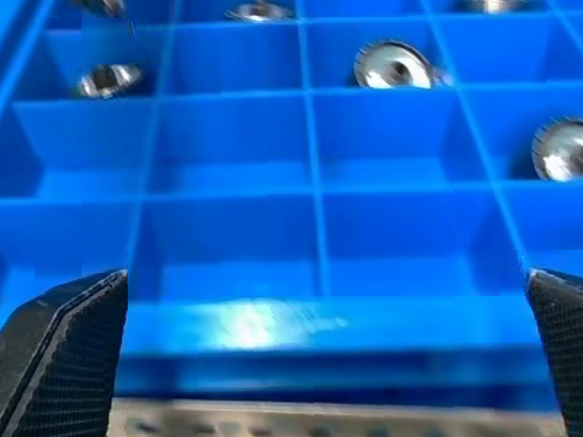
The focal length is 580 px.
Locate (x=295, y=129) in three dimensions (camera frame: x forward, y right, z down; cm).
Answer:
(21.9, 0.1, -3.4)

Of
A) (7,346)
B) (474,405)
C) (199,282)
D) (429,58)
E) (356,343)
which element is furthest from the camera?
(429,58)

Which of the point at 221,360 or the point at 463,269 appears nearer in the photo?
the point at 221,360

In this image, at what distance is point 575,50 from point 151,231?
0.176 meters

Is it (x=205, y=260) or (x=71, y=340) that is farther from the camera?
(x=205, y=260)

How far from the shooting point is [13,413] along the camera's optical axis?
0.199ft

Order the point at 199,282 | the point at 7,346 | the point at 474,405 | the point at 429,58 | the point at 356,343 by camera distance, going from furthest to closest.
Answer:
the point at 429,58
the point at 199,282
the point at 474,405
the point at 356,343
the point at 7,346

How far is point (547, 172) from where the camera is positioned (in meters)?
0.199

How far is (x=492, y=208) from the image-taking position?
180mm

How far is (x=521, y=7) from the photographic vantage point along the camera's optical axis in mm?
261

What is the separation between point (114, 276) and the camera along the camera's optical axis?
0.315ft

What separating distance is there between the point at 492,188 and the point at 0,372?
0.490ft

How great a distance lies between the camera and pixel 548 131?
0.662 ft

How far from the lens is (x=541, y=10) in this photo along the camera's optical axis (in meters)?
0.253

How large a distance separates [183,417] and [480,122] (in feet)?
0.495

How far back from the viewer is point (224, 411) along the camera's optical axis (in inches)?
5.45

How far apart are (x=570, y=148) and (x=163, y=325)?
6.03 inches

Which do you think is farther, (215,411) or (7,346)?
(215,411)

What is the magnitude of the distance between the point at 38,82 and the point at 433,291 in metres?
0.165

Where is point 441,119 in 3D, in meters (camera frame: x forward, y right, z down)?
(0.217, 0.055, -0.037)

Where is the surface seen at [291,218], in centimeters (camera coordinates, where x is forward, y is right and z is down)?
(18.5, 0.0, 0.0)

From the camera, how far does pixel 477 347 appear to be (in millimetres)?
119
